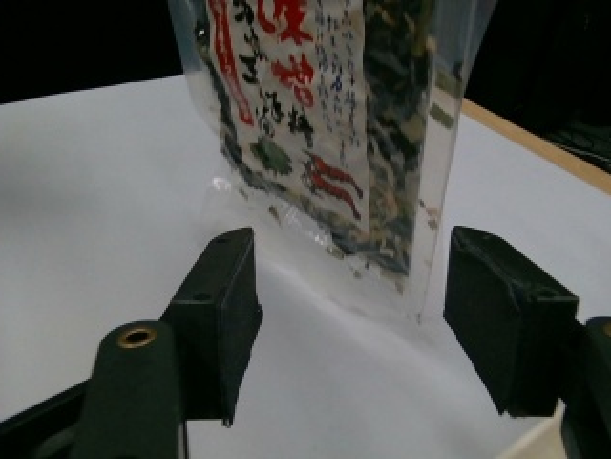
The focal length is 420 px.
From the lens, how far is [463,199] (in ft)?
1.229

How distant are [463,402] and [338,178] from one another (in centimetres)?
14.6

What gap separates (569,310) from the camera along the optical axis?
67 millimetres

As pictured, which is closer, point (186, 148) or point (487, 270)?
point (487, 270)

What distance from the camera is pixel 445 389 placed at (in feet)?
0.790

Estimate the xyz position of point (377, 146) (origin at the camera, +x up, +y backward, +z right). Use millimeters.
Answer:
(36, -181, 31)

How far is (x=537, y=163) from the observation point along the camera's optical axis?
420mm

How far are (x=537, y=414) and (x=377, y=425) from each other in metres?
0.167

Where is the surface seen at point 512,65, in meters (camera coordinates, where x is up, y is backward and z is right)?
(0.569, -1.419, 0.722)

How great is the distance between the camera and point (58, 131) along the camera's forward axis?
434 mm

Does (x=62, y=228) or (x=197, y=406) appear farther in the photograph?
(x=62, y=228)

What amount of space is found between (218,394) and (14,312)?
10.36 inches

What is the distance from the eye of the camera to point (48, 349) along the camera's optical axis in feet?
0.828

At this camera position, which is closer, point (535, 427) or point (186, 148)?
point (535, 427)

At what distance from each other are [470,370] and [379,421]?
0.068 meters

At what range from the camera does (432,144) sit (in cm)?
16.0

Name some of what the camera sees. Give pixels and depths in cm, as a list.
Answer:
- bag [342,115]: 18.3 cm

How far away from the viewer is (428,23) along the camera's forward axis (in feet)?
0.435
